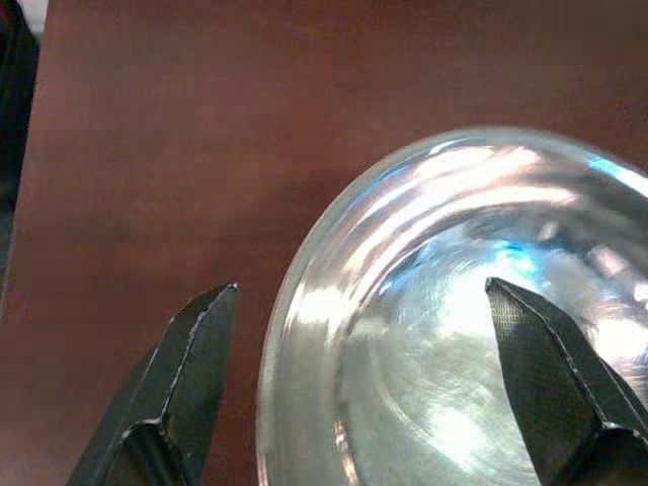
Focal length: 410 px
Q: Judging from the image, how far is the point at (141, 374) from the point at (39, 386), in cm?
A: 9.7
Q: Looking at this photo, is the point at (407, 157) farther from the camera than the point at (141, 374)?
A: Yes
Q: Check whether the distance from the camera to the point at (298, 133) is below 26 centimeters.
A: Yes
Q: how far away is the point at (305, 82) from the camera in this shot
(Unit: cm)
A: 20.1
